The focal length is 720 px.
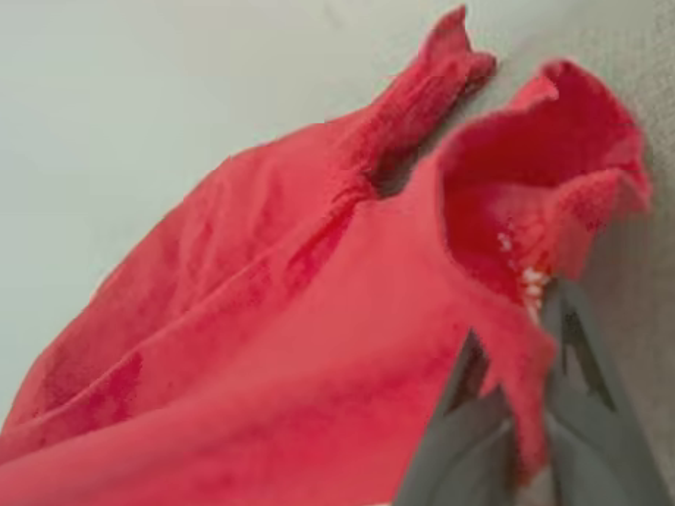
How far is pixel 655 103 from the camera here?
0.667ft

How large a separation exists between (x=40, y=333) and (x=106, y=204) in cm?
20.5

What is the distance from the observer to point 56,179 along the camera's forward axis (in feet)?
1.878

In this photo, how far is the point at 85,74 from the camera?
493 mm

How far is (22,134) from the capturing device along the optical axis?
1.771 ft

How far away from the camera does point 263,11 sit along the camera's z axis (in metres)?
0.438

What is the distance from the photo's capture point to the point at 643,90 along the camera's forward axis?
0.211 metres

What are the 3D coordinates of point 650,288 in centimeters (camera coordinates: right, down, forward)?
(7.8, 1.0, 17.2)

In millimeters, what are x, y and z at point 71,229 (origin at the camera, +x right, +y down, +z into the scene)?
(-193, -19, 618)

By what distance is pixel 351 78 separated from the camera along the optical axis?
47.0 centimetres

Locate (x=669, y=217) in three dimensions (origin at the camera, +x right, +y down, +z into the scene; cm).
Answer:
(8.6, -0.9, 17.7)

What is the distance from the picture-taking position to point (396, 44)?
444mm

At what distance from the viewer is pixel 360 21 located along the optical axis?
43.4cm

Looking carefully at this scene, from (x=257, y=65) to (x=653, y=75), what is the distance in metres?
0.303
